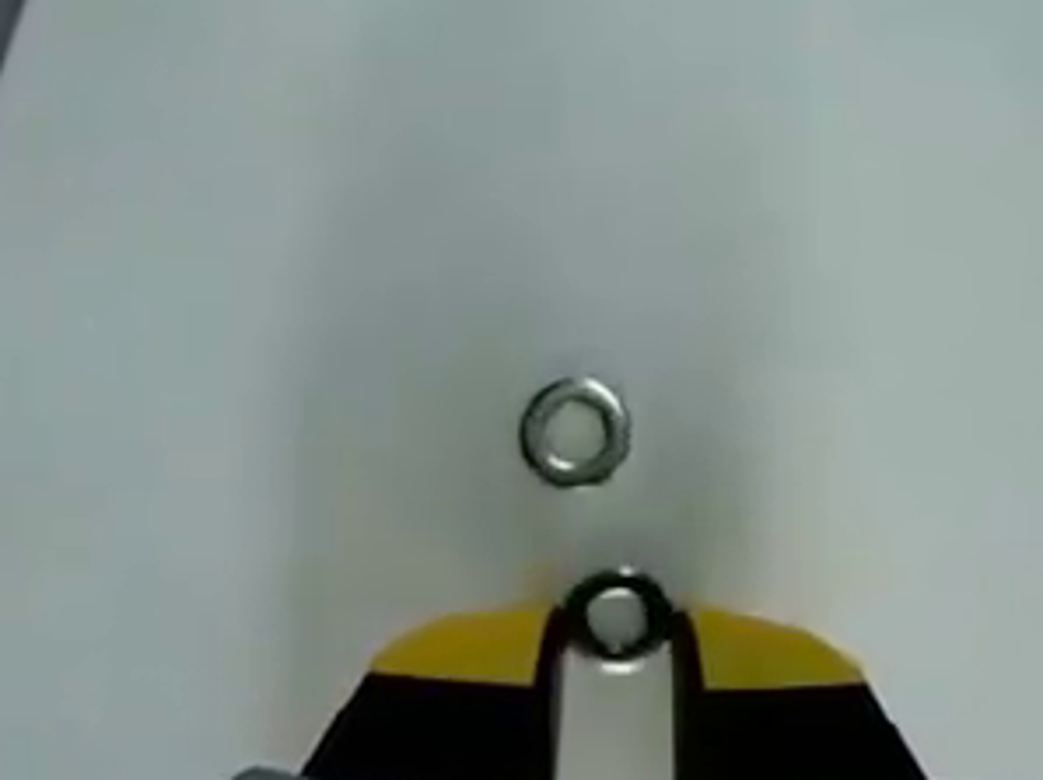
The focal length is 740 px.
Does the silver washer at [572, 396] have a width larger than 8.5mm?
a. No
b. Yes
b. Yes
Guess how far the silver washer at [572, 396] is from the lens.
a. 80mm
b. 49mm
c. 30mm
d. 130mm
d. 130mm
